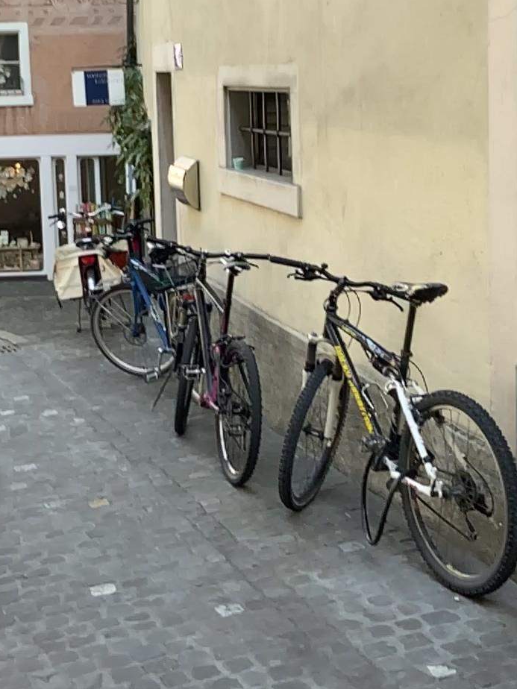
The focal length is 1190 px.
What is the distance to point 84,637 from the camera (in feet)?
12.9

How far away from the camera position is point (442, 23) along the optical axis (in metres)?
4.23

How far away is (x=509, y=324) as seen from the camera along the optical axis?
397 cm

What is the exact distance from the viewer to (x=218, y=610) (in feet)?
13.3

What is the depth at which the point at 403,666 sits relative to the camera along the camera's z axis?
3579 mm

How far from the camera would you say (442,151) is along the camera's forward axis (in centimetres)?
434

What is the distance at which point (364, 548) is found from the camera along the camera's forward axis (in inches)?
181

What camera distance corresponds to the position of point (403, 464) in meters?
4.38
